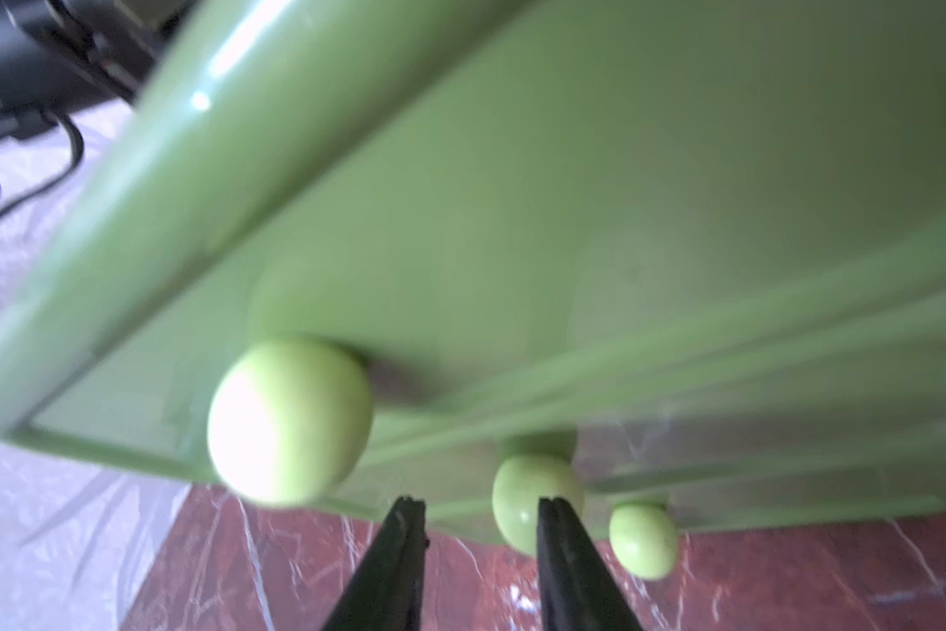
1. Give the lateral move that would center the gripper on the round pale-green knob @ column 267, row 468.
[a] 1 inch to the right
[b] 1 inch to the left
b
